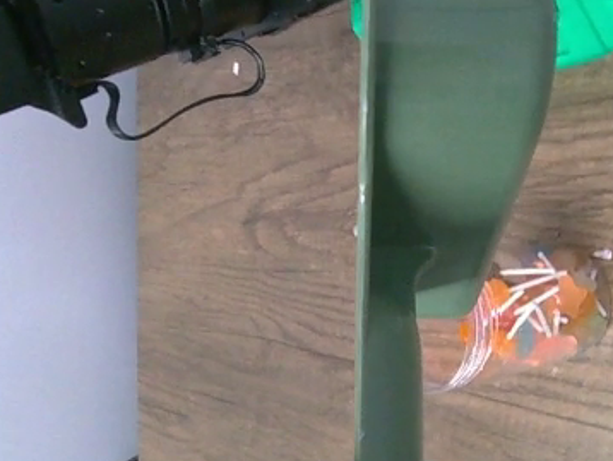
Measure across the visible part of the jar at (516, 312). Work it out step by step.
Physical size ≈ 6.2 cm
Edge pixels: (502, 253), (529, 368)
Apparent size = √((529 − 502)² + (368 − 253)²) = 118 px
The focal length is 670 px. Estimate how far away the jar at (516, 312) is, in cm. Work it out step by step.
Depth = focal length × physical size / apparent size = 670 × 6.2 / 118 = 35.2 cm
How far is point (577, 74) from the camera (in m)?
0.36
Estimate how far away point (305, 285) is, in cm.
52.8
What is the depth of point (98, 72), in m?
0.28
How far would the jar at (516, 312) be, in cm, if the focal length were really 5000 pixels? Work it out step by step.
Depth = focal length × physical size / apparent size = 5000 × 6.2 / 118 = 262.7 cm
